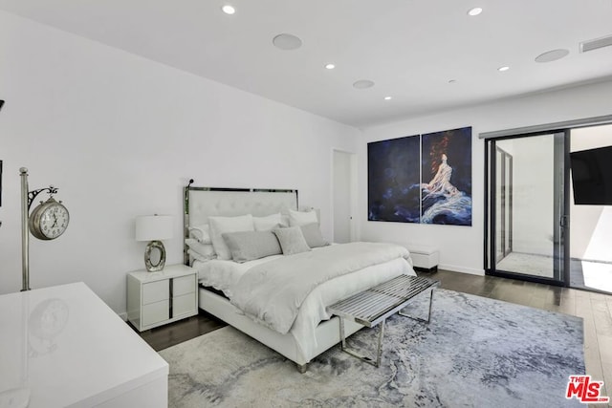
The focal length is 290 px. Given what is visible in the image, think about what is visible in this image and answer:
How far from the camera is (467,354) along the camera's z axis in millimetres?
2391

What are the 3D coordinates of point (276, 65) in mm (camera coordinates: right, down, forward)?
(-330, -1569, 3301)

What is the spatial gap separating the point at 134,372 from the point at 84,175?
2587 millimetres

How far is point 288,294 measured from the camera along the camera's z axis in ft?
7.22

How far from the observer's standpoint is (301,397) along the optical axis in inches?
74.2

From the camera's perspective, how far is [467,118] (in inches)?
193

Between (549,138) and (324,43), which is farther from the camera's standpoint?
(549,138)

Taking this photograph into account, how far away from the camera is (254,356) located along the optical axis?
7.72 feet

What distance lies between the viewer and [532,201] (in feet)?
14.5

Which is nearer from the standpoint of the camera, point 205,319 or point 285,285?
point 285,285

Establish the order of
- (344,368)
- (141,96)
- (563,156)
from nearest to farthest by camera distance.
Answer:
(344,368) → (141,96) → (563,156)

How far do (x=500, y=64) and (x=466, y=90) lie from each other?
2.64ft

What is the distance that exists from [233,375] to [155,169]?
230 cm

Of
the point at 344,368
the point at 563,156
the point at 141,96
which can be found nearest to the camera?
the point at 344,368

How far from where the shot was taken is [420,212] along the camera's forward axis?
5434 mm

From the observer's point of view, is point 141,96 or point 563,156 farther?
point 563,156

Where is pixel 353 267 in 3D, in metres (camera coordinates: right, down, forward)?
(0.44, 0.59, 2.73)

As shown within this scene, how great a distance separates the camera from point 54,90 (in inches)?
104

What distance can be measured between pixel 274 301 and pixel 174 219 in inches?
72.9

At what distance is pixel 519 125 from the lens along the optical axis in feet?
14.6

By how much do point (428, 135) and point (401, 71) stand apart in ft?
7.18

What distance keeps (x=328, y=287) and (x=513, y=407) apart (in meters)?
1.37

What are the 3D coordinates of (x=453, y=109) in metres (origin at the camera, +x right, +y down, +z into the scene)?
(2.52, -1.62, 4.98)
